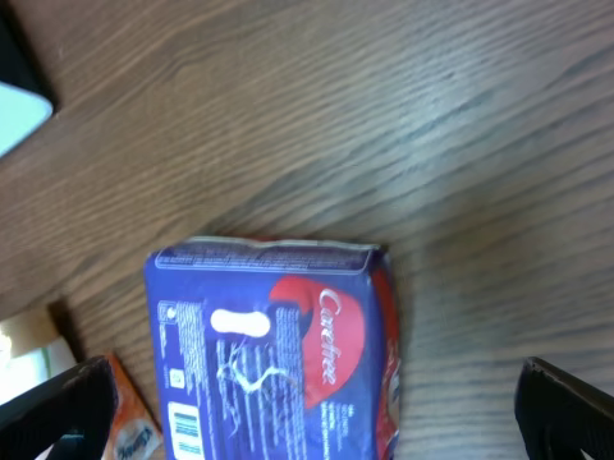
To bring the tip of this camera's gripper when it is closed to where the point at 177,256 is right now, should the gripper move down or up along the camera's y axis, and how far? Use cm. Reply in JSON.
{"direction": "up", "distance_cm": 2.2}

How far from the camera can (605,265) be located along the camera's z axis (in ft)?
0.615

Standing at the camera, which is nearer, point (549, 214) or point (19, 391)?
point (549, 214)

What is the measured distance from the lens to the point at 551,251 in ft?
0.637

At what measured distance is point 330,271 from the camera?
175 millimetres

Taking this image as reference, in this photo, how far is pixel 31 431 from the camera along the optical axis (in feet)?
0.226

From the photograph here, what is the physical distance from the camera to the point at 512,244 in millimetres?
199

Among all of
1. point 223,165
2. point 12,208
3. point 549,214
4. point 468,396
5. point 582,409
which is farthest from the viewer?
point 12,208

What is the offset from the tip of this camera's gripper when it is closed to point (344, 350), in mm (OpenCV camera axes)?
(15, 17, 81)

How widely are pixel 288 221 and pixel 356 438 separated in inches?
4.56

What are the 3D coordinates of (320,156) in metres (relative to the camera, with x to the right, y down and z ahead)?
(0.007, -0.040, 0.225)

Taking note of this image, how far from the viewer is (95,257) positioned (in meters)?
0.288

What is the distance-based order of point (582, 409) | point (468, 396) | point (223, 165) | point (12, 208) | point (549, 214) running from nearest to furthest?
point (582, 409)
point (549, 214)
point (468, 396)
point (223, 165)
point (12, 208)

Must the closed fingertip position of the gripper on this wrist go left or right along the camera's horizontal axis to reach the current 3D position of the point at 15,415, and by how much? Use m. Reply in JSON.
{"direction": "left", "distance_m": 0.048}

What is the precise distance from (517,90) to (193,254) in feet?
0.565

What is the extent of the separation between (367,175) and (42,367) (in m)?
0.240

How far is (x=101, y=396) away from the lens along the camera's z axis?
0.298ft

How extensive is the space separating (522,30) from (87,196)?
0.274 meters

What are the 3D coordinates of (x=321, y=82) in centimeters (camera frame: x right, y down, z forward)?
(0.8, -7.8, 21.9)

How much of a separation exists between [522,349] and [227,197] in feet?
0.588

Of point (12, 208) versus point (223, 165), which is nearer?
point (223, 165)

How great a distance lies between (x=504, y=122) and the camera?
0.193m

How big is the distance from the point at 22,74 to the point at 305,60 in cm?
18.2

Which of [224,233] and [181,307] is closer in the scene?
[181,307]

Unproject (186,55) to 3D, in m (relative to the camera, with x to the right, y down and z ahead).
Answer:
(-0.071, -0.103, 0.244)

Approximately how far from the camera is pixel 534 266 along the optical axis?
197 millimetres

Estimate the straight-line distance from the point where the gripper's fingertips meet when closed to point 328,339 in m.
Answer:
0.083
